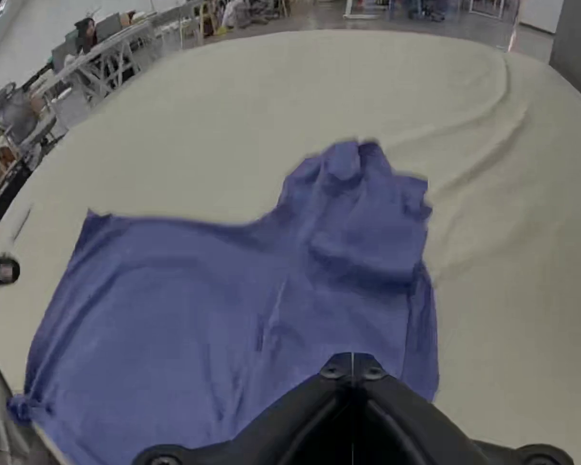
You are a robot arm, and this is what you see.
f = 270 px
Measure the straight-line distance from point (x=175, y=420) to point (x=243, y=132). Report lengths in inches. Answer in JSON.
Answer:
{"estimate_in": 17.9}
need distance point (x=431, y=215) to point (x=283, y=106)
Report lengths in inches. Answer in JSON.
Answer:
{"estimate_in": 15.0}
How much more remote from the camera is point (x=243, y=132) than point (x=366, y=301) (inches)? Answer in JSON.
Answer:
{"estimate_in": 11.6}
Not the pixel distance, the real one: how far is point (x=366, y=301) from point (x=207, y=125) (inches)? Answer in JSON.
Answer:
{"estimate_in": 19.7}
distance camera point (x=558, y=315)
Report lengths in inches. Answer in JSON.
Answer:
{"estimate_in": 7.0}
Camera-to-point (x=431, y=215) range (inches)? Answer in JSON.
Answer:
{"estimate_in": 11.5}
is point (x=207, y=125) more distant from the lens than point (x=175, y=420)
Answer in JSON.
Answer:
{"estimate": true}
